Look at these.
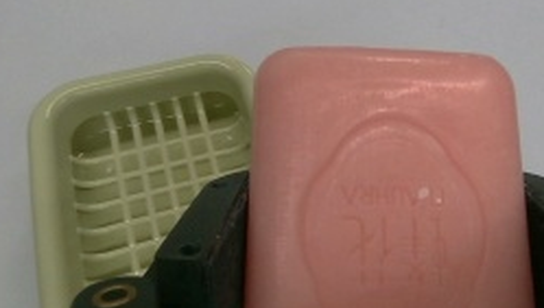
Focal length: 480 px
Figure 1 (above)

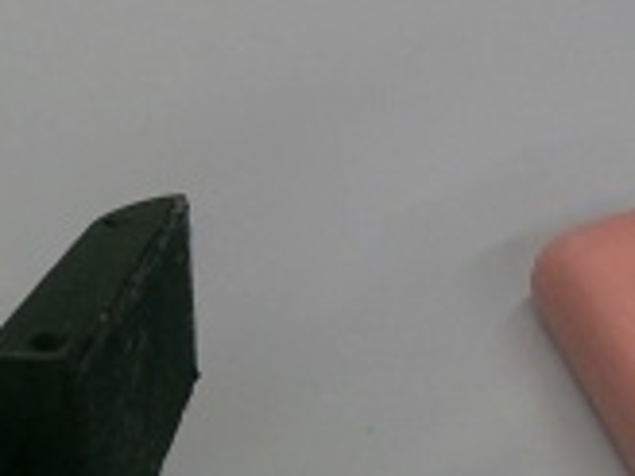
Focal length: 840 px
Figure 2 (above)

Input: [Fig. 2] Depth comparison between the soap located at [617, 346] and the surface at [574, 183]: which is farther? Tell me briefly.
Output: My answer is the surface at [574, 183].
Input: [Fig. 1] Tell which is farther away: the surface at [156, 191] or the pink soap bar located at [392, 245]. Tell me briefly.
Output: The surface at [156, 191] is the farther one.
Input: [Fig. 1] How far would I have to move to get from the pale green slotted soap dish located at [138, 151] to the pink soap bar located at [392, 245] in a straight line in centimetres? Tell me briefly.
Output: approx 13.7 cm
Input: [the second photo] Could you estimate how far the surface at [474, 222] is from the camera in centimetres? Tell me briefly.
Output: 23.0 cm.
